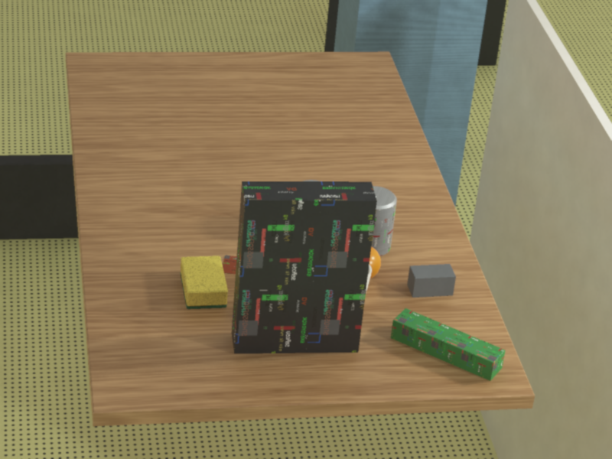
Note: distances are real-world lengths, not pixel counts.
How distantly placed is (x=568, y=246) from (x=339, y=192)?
851 mm

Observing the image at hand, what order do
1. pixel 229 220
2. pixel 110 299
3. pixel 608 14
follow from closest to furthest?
1. pixel 110 299
2. pixel 229 220
3. pixel 608 14

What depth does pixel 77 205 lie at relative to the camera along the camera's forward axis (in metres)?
3.005

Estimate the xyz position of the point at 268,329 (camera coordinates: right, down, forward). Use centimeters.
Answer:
(-6.0, 16.2, 265.1)

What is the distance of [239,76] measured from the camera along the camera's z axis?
3.466 meters

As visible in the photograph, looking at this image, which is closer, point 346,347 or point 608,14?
point 346,347

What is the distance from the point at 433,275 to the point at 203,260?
1.308ft

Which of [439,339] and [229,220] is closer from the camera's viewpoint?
[439,339]

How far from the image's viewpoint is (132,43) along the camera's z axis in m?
5.326

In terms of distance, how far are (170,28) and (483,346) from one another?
2981 mm

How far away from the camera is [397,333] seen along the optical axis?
2728 millimetres

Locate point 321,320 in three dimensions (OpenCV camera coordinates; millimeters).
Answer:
(25, 148, 2655)

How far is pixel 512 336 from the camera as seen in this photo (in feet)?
11.899

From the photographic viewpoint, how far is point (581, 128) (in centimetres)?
315.8

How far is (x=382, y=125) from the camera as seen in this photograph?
10.957 ft

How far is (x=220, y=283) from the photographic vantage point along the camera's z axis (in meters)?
2.771

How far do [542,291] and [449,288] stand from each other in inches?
24.49
